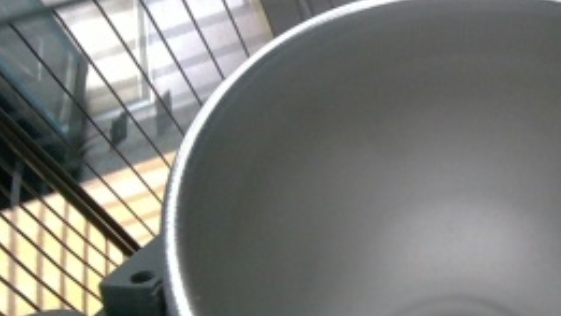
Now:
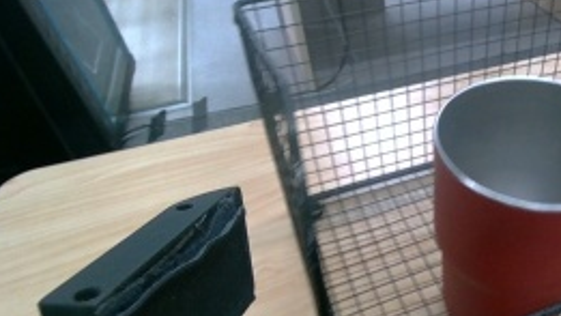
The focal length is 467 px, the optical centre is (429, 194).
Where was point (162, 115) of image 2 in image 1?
[123, 117]
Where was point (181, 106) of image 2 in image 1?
[143, 104]
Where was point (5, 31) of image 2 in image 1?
out of view
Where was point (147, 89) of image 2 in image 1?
[103, 88]
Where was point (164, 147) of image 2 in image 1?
[13, 215]
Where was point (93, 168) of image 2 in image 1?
out of view
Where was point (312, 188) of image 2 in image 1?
hidden
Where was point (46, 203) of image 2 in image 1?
out of view
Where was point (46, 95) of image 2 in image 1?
out of view
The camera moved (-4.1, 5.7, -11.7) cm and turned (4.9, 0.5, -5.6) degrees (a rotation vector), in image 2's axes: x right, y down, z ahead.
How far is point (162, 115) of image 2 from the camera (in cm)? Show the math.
In image 1: (123, 117)
Lens distortion: small
Corrected for the turn = (123, 117) rotated by (-4.9, -0.5, 5.6) degrees = (128, 128)
Disparity in x = 128 - 162 = -34 px
Pixels from centre = 128 - 429 = -301 px
Depth = (focal length · move right - pixels from centre · move ahead) / disparity = (467 · (-4.1) - (-301) · (-11.7)) / (-34) = (-1914.7 - 3521.7) / (-34) = -5436.4 / (-34) = 159.9 cm
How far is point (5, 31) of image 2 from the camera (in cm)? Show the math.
In image 1: out of view, so can't triangulate
Depth ≈ 102.7 cm
